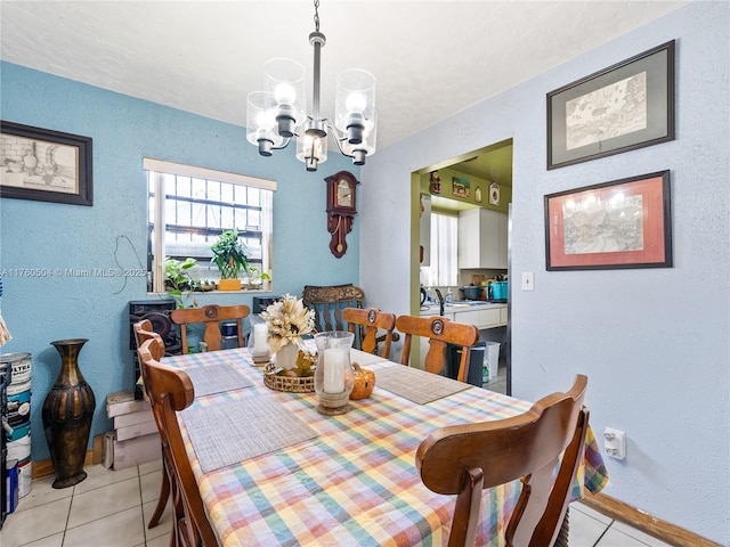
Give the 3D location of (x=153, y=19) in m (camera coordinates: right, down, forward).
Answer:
(-1.06, -1.27, 1.68)

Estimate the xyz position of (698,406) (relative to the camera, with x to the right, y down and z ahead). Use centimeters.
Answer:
(153, 61, 153)

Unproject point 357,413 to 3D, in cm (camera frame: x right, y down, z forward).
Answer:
(-2, 45, 108)

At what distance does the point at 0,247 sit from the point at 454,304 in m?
3.94

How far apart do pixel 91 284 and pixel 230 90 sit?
1.62 metres

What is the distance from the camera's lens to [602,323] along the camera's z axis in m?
1.83

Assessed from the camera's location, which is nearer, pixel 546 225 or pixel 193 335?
pixel 546 225

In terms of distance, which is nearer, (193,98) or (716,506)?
(716,506)

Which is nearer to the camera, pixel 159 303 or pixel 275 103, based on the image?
pixel 275 103

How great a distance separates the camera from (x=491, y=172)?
424cm

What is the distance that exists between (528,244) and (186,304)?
2496mm

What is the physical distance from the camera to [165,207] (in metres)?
2.60

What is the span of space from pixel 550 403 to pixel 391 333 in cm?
146

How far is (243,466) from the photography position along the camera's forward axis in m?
0.76

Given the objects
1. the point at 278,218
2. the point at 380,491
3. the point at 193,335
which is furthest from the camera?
the point at 278,218

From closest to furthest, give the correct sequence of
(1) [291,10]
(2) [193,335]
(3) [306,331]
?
(3) [306,331], (1) [291,10], (2) [193,335]

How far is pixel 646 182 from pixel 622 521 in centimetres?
172

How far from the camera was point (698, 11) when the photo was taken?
1.53 meters

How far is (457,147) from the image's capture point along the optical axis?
2.61 metres

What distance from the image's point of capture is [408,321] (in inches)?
72.4

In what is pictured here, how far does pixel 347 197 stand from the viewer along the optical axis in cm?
345

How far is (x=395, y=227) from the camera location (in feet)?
10.4

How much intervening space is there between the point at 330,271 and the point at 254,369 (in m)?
1.92
